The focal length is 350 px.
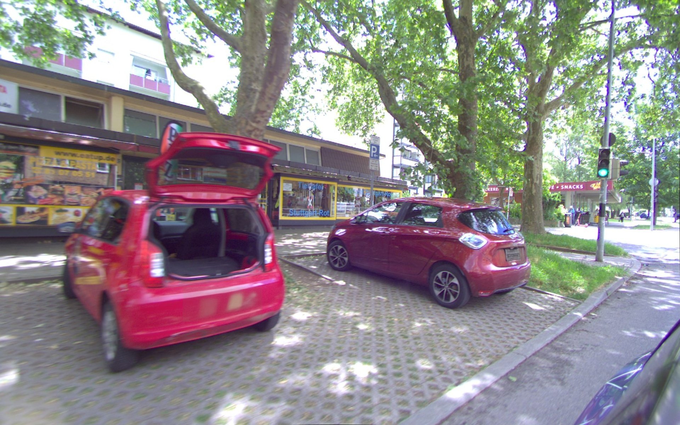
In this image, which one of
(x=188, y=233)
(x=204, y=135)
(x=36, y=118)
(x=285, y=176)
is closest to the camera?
(x=204, y=135)

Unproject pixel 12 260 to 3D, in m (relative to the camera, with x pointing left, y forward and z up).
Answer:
(5.87, 6.39, -0.91)

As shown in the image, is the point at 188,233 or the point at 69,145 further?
the point at 69,145

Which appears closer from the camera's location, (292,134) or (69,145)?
(69,145)

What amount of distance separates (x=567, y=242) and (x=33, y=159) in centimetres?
1590

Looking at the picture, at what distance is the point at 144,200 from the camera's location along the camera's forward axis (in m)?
3.00

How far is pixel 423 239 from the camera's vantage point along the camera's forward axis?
550 centimetres

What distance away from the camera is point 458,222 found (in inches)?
204

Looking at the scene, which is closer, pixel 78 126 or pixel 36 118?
pixel 36 118

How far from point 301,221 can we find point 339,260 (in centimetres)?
779

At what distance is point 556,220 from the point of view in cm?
2737

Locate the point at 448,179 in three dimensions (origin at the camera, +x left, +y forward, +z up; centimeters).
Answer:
(-264, 820, 65)

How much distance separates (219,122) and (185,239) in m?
3.03

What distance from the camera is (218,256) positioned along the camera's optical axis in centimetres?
444

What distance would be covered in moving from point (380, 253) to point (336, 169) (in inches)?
389

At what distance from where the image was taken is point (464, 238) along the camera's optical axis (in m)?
4.97

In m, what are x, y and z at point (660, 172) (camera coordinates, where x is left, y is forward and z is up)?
(-28.78, 31.16, 3.08)

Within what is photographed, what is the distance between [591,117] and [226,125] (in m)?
23.7

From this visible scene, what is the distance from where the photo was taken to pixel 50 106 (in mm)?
9343

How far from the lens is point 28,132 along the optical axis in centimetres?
749

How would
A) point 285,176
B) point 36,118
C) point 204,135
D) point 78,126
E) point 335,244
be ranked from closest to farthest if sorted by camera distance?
point 204,135 < point 335,244 < point 36,118 < point 78,126 < point 285,176

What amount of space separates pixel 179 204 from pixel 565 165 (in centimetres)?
7190

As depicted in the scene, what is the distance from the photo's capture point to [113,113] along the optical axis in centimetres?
1022
